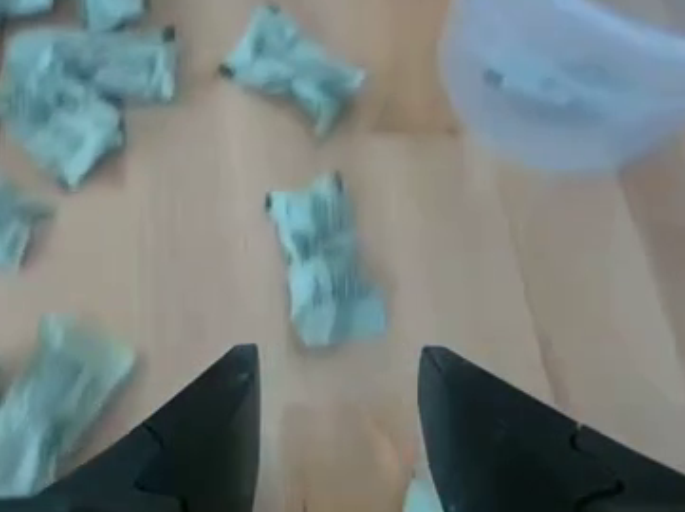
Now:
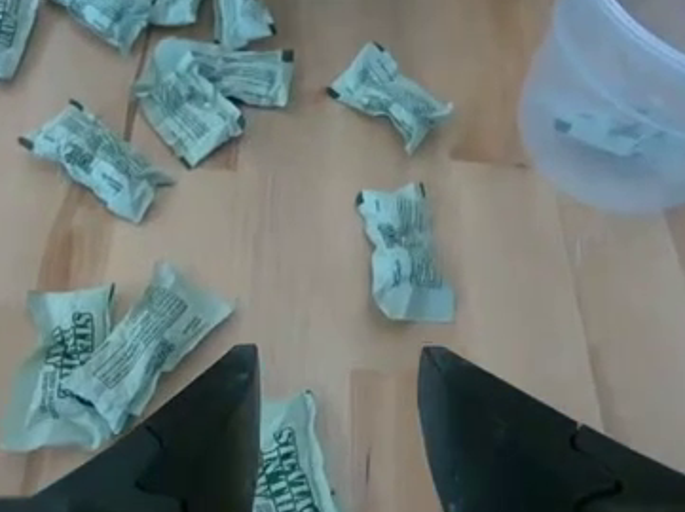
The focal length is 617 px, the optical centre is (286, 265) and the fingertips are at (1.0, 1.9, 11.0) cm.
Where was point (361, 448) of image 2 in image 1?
[295, 497]
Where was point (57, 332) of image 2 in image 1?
out of view
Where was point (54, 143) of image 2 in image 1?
out of view
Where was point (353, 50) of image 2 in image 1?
[244, 15]
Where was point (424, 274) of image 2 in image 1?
[347, 284]
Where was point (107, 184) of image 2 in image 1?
out of view
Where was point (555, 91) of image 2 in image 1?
[481, 41]
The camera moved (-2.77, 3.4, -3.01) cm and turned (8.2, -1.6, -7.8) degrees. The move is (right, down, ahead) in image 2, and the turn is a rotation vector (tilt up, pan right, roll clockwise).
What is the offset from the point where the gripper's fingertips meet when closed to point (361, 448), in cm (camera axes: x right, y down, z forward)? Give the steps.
In image 1: (295, 497)
Lens distortion: small
Corrected for the turn = (295, 497) rotated by (-8.2, 1.6, 7.8) degrees = (273, 604)
Disparity in y = 604 - 448 = 156 px
Pixels from centre = 604 - 265 = 339 px
Depth = (focal length * move down - pixels from centre * move ahead) / disparity = (617 * 3.4 - 339 * (-3.01)) / 156 = (2097.8 - (-1020.39)) / 156 = 3118.19 / 156 = 20.0 cm
Right of the camera = (x - centre x) * depth / focal length = (361 - 286) * 20.0 / 617 = 2.4 cm
Down from the camera = (y - centre y) * depth / focal length = (448 - 265) * 20.0 / 617 = 5.9 cm
Offset = (right, down, depth) - fingertips = (2.4, 5.9, 20.0) - (1.0, 1.9, 11.0) = (1.4, 4.0, 9.0) cm
Between the fingers? no
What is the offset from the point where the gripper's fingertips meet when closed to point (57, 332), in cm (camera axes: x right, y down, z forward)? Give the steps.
In image 1: out of view, so can't triangulate
Estimated depth ≈ 20.0 cm
Right of the camera = (x - centre x) * depth / focal length = (57 - 286) * 20.0 / 617 = -7.4 cm
Down from the camera = (y - centre y) * depth / focal length = (332 - 265) * 20.0 / 617 = 2.2 cm
Offset = (right, down, depth) - fingertips = (-7.4, 2.2, 20.0) - (1.0, 1.9, 11.0) = (-8.4, 0.3, 9.0) cm
Between the fingers? no
